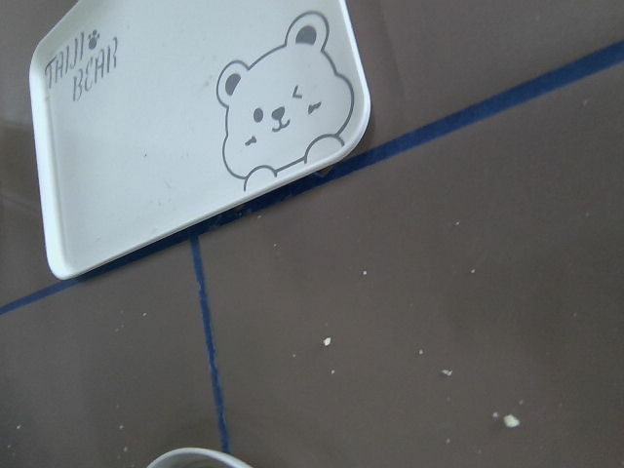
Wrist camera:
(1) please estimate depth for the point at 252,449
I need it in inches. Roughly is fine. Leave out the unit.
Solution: 13
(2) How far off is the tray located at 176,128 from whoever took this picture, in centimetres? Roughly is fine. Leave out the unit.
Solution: 38
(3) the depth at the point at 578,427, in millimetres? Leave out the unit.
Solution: 216
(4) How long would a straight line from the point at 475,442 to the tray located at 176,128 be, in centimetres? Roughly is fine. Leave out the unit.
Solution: 32
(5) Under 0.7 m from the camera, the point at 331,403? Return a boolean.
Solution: True
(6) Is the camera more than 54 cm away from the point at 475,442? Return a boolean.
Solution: False
